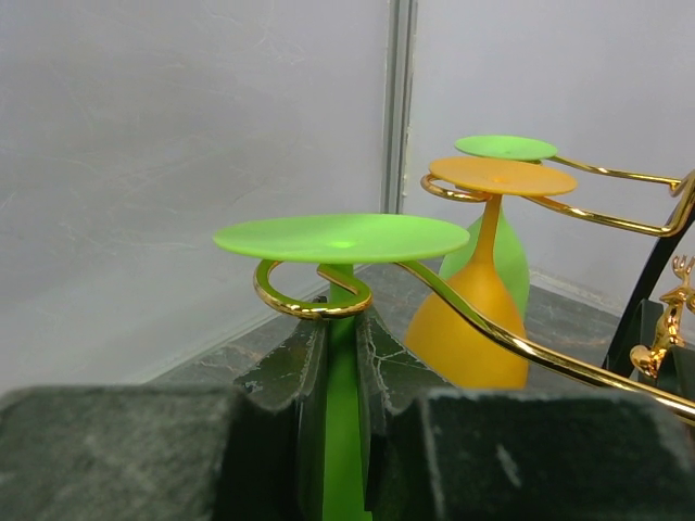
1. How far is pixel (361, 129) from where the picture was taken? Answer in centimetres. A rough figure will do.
69 centimetres
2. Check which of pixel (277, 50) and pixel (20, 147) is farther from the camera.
pixel (277, 50)
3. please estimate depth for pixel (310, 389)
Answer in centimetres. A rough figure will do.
7 centimetres
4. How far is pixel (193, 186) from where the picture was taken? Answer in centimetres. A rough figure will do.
51 centimetres
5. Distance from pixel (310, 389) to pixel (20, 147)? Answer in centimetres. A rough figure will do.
43 centimetres
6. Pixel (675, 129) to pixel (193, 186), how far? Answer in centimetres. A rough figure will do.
55 centimetres
